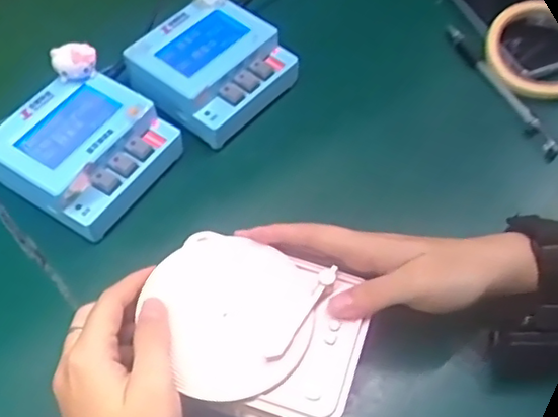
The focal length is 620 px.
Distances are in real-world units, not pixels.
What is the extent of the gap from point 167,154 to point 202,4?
0.466ft

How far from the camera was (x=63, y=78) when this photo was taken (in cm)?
46.2

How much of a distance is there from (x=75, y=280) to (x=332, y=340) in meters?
0.186

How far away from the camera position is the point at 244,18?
20.32 inches

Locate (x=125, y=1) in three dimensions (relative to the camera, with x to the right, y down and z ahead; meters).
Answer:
(-0.161, -0.217, 0.660)

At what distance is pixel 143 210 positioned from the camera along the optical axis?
1.519 ft

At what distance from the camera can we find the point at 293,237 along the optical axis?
38.0 cm

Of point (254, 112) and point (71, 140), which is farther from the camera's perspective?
point (254, 112)

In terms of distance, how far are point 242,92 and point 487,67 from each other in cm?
21.9

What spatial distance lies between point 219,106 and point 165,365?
218 millimetres

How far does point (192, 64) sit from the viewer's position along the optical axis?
489 millimetres

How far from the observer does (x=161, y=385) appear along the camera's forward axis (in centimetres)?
32.5

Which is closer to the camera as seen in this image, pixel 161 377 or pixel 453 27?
pixel 161 377

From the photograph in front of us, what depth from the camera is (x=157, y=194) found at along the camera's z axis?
47.1 centimetres

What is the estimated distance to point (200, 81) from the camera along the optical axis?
47.8cm

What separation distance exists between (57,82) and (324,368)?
11.26 inches

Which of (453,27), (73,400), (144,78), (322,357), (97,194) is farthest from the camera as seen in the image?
(453,27)

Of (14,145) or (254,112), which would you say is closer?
(14,145)

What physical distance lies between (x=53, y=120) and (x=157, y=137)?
0.074 meters

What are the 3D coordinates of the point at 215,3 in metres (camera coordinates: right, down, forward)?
(-0.053, -0.170, 0.522)

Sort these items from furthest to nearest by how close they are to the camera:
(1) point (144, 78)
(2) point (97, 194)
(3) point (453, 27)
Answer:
(3) point (453, 27)
(1) point (144, 78)
(2) point (97, 194)

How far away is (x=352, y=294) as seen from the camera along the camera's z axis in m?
0.369

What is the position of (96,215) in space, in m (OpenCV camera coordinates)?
(-0.124, 0.005, 0.428)
